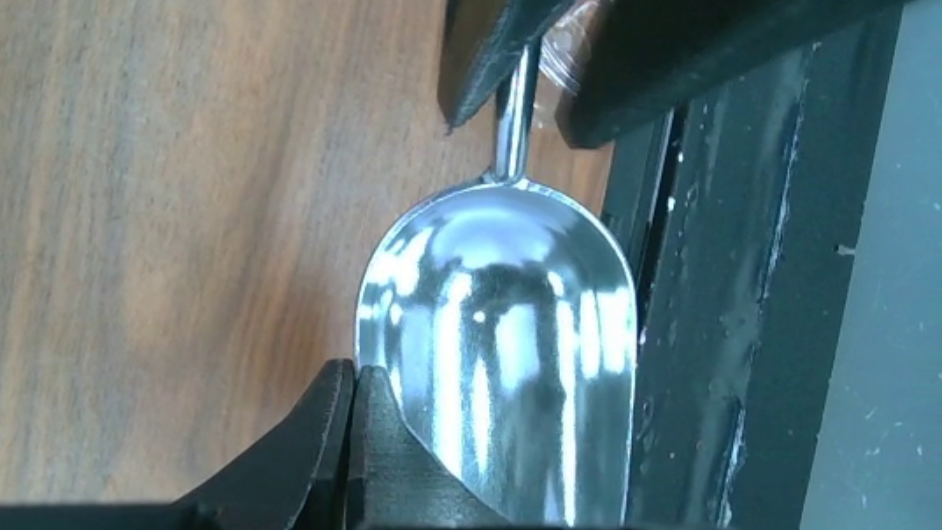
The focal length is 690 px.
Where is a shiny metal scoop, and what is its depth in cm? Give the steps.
Location: (499, 320)
Edge pixels: (362, 285), (632, 285)
Size in the image = 632 - 362 = 270 px
Real size: about 5.3 cm
Distance from the camera = focal length * real size / size in the image = 690 * 5.3 / 270 = 13.5 cm
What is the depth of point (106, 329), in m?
0.269
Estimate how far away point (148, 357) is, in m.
0.273
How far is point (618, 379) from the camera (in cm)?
13.8
